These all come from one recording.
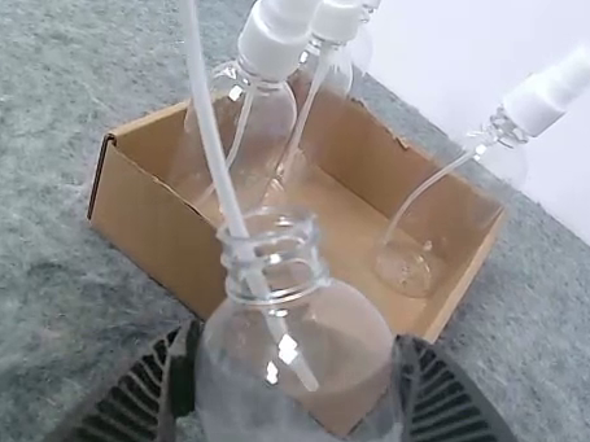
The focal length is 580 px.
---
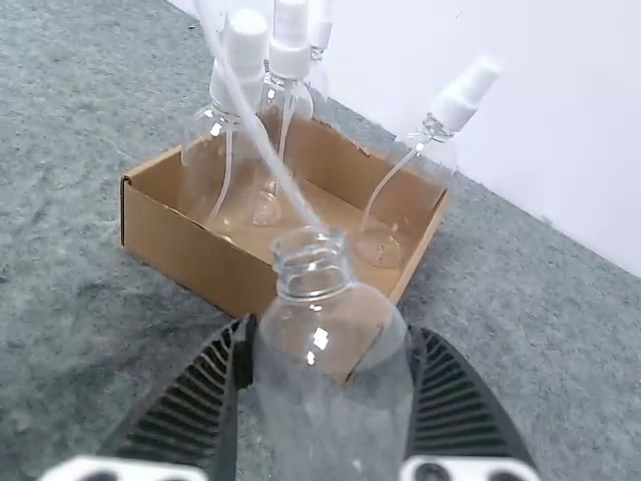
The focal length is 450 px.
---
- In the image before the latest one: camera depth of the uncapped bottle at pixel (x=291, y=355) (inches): 4.5
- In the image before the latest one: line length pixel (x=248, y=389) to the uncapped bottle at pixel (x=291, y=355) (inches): 0.4
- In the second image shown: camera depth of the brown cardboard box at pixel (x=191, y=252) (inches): 9.3
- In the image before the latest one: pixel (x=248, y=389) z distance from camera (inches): 4.5
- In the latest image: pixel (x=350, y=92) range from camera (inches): 19.3
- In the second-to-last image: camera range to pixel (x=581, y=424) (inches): 11.7
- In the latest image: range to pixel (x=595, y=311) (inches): 13.9
